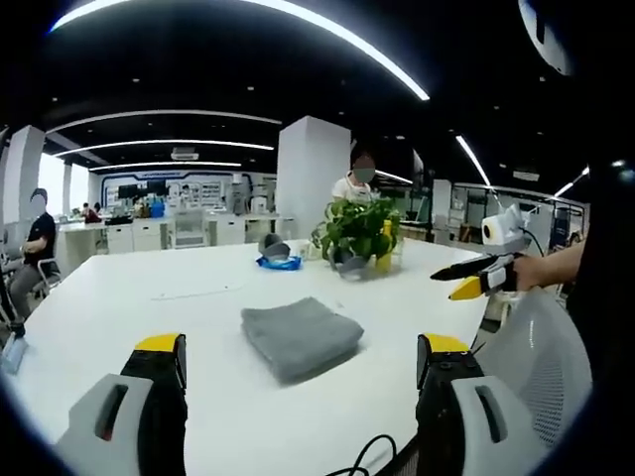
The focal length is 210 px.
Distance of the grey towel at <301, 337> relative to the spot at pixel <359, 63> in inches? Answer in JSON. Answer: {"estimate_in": 119.5}
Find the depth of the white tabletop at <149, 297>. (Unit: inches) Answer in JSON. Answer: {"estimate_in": 17.2}
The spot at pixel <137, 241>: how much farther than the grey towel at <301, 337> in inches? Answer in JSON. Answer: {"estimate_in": 63.4}
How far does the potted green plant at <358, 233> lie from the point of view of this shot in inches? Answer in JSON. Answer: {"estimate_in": 31.0}
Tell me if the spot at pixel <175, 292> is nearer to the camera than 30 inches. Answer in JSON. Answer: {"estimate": true}
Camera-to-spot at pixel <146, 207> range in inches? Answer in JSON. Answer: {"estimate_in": 108.5}
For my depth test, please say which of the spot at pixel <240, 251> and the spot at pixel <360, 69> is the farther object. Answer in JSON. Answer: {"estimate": "spot at pixel <360, 69>"}
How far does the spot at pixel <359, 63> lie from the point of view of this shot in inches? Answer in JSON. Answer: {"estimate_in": 76.9}
